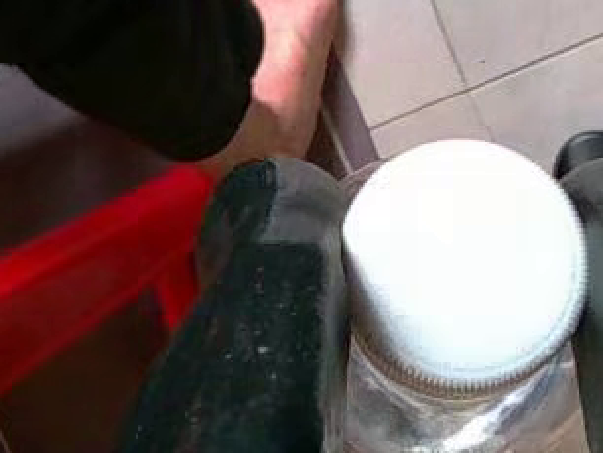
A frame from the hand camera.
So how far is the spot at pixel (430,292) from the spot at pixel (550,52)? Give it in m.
0.598
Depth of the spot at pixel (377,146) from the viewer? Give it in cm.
68.4
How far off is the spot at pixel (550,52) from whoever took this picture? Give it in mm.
629
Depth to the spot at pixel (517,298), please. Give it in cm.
8.1
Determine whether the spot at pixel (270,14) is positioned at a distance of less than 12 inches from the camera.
nope
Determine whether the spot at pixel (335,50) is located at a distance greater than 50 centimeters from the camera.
yep
